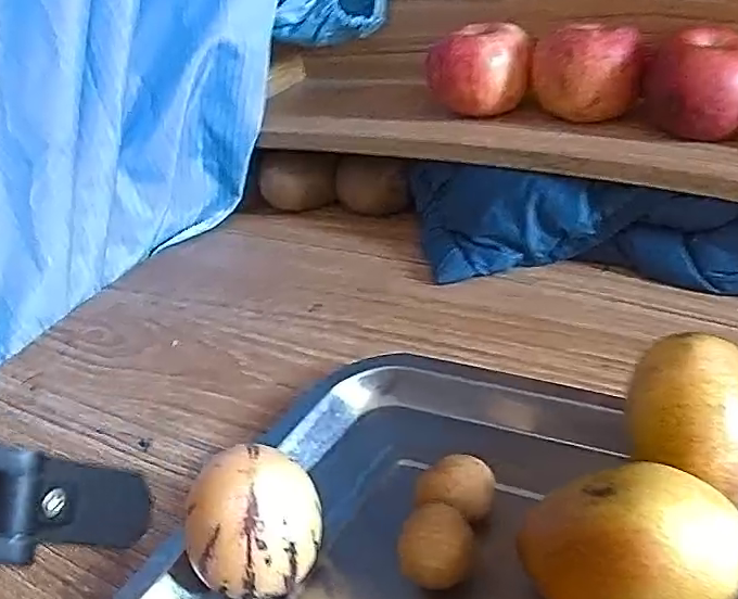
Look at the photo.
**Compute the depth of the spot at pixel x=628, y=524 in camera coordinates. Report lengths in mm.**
It's about 210 mm away.

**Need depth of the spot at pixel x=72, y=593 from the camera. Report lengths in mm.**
Approximately 296 mm.

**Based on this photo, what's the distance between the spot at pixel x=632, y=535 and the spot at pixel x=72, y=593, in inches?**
My estimate is 8.6 in.

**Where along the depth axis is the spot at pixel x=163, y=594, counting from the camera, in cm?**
27.6 cm.

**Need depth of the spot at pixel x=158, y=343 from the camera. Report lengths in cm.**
Roughly 45.3 cm from the viewpoint.

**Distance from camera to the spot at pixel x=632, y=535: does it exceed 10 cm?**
yep

